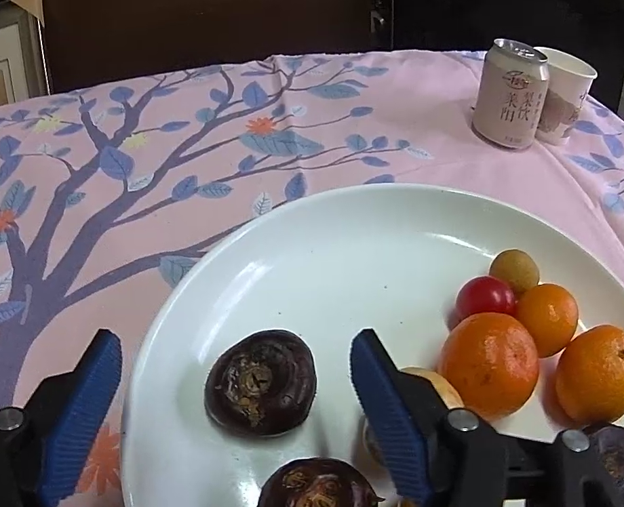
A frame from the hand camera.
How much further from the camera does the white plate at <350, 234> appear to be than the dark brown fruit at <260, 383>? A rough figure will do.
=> Roughly 3 inches
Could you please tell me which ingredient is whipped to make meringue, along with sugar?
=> Egg whites
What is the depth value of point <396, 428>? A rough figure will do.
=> Roughly 3 inches
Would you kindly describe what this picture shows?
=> An open gripper with blue pads reaches over a large white plate of dark brown, orange and red fruits, on a pink cloth with a tree and leaf pattern, with a can and a paper cup behind it.
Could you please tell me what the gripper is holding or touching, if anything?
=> The gripper does not appear to be holding anything; its jaws are open.
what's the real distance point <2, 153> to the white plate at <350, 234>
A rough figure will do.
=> Roughly 13 inches
